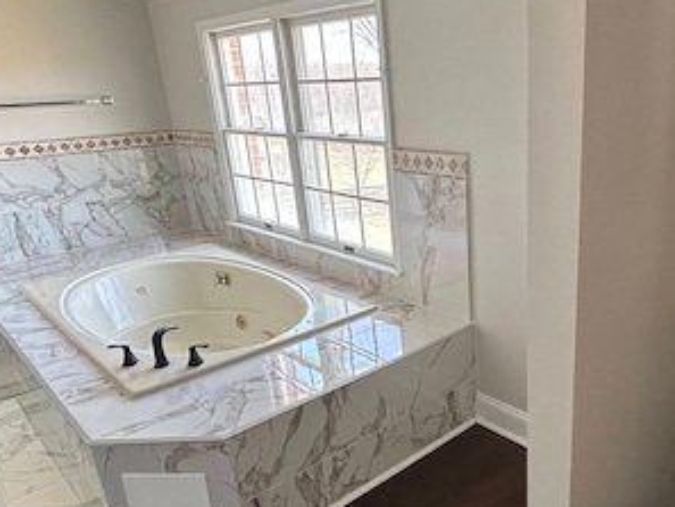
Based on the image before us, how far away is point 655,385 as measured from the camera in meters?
1.25

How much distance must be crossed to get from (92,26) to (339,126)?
1879mm

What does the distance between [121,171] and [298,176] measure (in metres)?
1.46

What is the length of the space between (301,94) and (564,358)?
246cm

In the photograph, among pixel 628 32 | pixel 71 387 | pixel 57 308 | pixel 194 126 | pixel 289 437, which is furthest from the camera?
pixel 194 126

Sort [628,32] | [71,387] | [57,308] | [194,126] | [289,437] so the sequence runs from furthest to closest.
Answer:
[194,126], [57,308], [71,387], [289,437], [628,32]

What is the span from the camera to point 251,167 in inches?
148

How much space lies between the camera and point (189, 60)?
3.93 metres

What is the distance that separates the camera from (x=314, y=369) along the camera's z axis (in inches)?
85.9

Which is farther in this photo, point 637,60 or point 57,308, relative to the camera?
point 57,308

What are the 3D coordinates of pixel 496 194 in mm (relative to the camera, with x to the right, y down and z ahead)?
(630, -226, 2142)

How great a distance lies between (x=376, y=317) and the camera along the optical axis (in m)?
2.63

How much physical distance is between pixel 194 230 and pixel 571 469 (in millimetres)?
3733

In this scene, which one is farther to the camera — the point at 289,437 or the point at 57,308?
the point at 57,308

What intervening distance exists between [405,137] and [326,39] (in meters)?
0.73

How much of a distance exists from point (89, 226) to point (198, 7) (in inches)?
60.4

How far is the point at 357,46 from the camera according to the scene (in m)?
2.73

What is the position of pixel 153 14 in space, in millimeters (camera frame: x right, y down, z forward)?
(-1056, -1475, 4140)

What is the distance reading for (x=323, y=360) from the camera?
2.25 m

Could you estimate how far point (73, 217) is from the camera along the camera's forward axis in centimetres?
410

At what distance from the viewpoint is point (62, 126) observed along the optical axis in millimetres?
4012

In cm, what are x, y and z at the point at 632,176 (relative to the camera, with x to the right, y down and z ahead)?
(57, -15, 101)

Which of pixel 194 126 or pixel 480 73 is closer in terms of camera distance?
pixel 480 73
